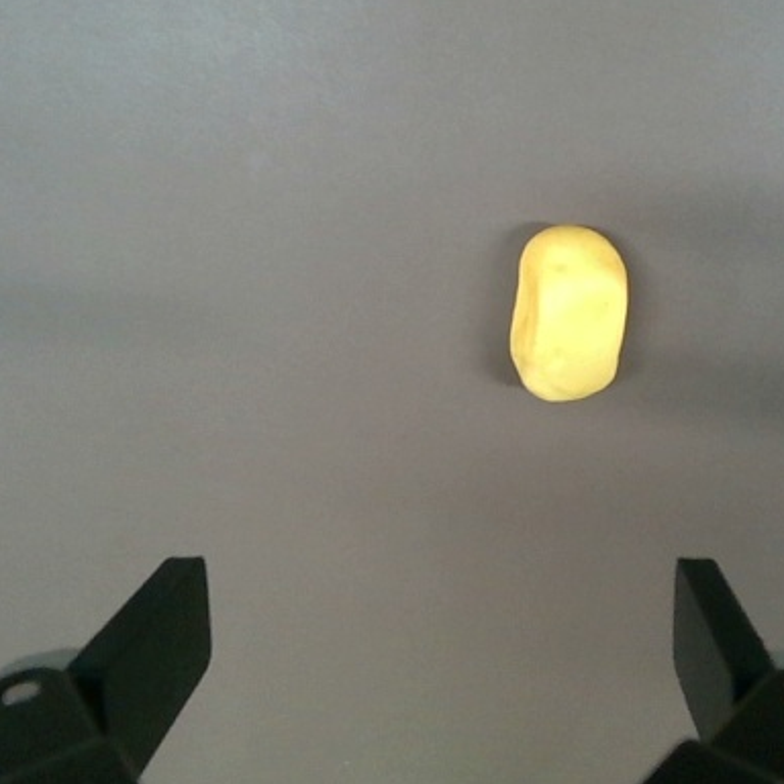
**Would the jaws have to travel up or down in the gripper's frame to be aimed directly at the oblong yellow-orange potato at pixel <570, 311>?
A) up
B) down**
A)

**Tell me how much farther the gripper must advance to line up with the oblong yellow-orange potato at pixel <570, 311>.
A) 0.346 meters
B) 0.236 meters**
B)

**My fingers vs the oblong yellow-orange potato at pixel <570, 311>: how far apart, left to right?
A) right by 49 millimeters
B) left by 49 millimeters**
A)

